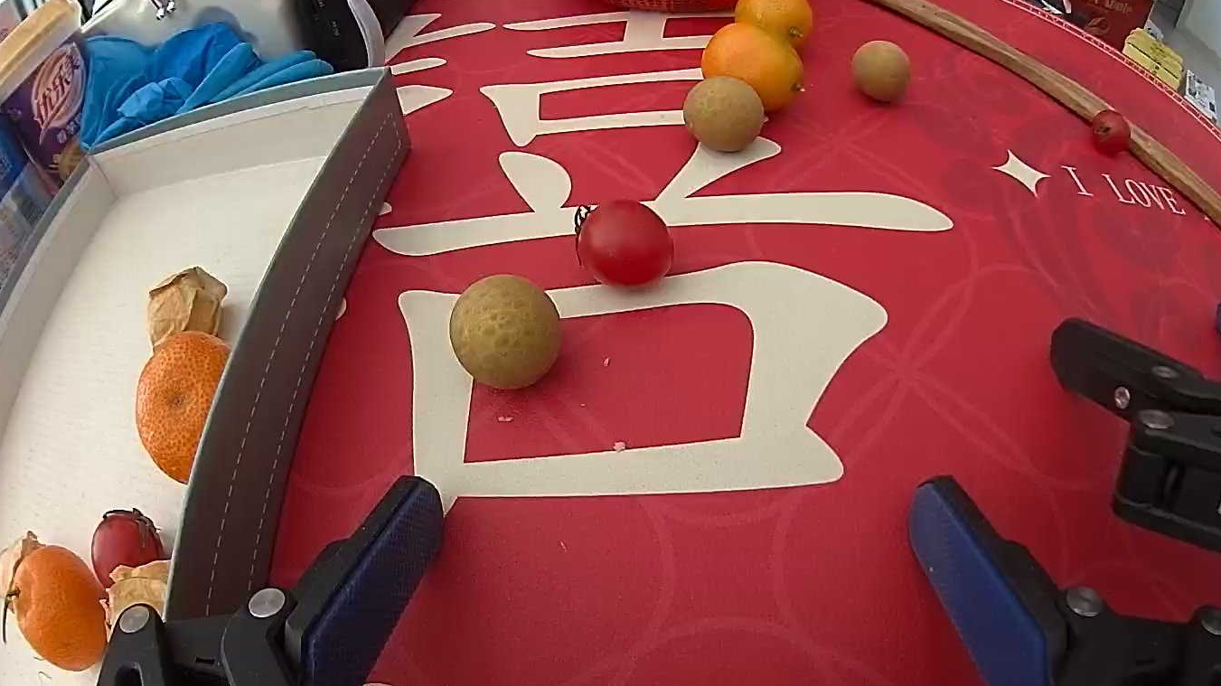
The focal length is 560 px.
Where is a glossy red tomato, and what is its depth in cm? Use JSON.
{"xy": [1112, 130], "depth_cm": 18.6}
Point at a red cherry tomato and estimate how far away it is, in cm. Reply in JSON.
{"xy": [624, 244], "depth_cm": 13.2}
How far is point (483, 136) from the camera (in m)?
0.189
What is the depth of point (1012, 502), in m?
0.109
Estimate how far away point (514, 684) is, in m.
0.089
